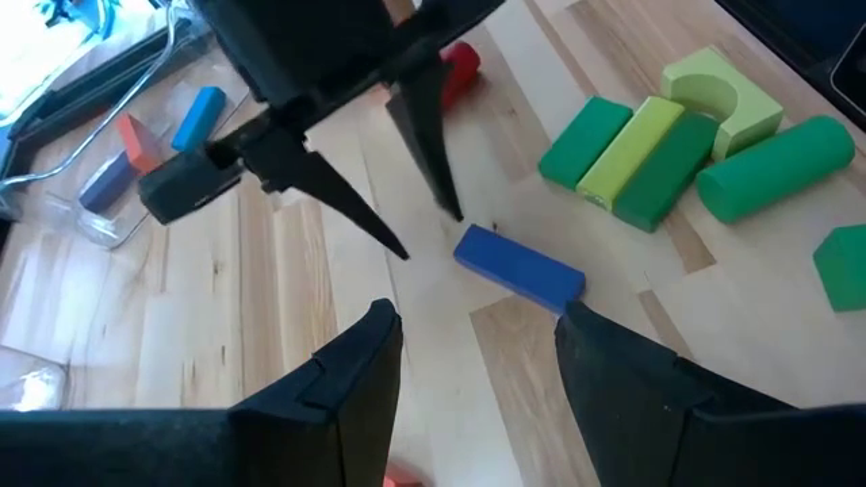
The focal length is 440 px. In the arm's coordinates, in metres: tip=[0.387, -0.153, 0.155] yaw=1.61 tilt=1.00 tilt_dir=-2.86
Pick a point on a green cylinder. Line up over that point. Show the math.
Green cylinder: at (786, 163)
Spot straight below the gripper: (557, 436)
Offset right in the image ≈ 0.132 m
Offset up in the image ≈ 0.107 m
Image right, in the arm's axes = (cos(yaw), sin(yaw)) = (cos(1.61), sin(1.61)) = (-0.039, 0.999)
Image up, in the arm's axes = (-sin(yaw), cos(yaw)) = (-0.999, -0.039)
Move = offset right × image right + offset up × image up = 0.132 × (-0.039, 0.999) + 0.107 × (-0.999, -0.039) = (-0.112, 0.128) m
New position = tip + move = (0.387, -0.153) + (-0.112, 0.128) = (0.275, -0.025) m
Distance to move = √((-0.112)² + 0.128²) = 0.170 m
Lined up before the move (within 0.02 m)? 0.170 ≥ 0.02, so no
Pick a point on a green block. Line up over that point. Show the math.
Green block: at (587, 135)
Spot straight below the gripper: (557, 436)
Offset right in the image ≈ 0.049 m
Offset up in the image ≈ 0.164 m
Image right, in the arm's axes = (cos(yaw), sin(yaw)) = (cos(1.61), sin(1.61)) = (-0.039, 0.999)
Image up, in the arm's axes = (-sin(yaw), cos(yaw)) = (-0.999, -0.039)
Move = offset right × image right + offset up × image up = 0.049 × (-0.039, 0.999) + 0.164 × (-0.999, -0.039) = (-0.166, 0.043) m
New position = tip + move = (0.387, -0.153) + (-0.166, 0.043) = (0.221, -0.110) m
Distance to move = √((-0.166)² + 0.043²) = 0.171 m
Lined up before the move (within 0.02 m)? 0.171 ≥ 0.02, so no
